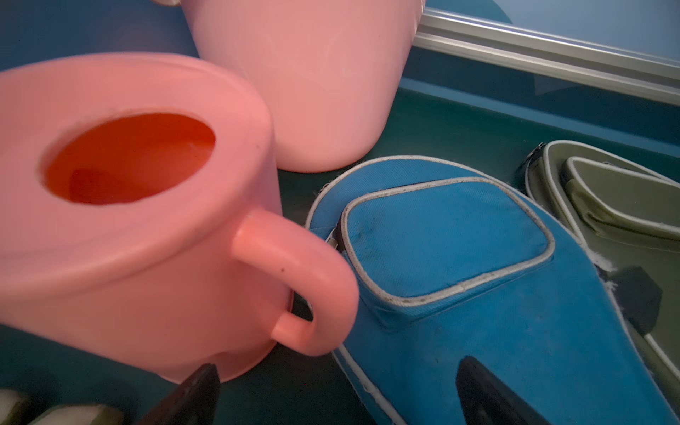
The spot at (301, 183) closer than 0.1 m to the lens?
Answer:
No
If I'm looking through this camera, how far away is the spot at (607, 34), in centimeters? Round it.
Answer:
28 cm
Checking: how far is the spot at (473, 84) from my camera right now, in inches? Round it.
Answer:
12 in
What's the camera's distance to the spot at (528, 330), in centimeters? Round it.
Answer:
14 cm
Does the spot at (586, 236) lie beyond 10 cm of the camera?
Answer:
Yes
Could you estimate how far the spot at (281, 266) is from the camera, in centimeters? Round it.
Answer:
6 cm
